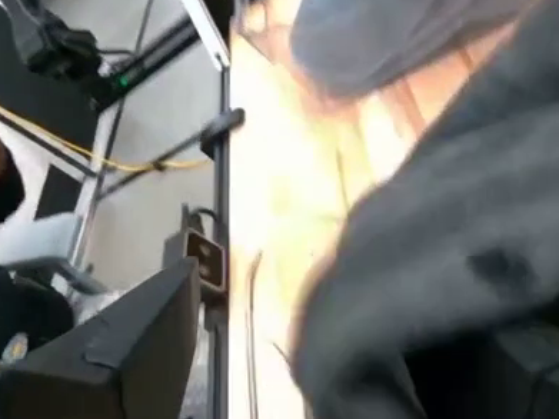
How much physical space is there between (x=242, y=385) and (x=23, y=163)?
249.2cm

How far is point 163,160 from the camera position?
2.368 meters

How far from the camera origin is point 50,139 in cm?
260.5

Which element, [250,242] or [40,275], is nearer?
[250,242]

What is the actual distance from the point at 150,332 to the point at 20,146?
2752 millimetres

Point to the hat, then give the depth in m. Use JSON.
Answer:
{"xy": [381, 15], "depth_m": 0.326}

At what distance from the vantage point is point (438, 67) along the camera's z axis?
36.7cm

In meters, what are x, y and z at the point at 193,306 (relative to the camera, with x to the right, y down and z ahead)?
(-0.018, 0.020, 0.095)

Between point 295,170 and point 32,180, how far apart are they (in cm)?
240.8

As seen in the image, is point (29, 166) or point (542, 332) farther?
point (29, 166)

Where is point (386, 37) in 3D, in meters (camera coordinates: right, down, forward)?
(0.079, -0.127, 0.344)

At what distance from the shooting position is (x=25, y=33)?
640mm

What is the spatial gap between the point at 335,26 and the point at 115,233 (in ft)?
6.970

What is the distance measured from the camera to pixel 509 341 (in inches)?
2.67

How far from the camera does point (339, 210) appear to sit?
1.152ft

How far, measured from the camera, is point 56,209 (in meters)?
2.453

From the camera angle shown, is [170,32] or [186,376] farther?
[170,32]

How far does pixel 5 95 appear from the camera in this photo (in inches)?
94.75
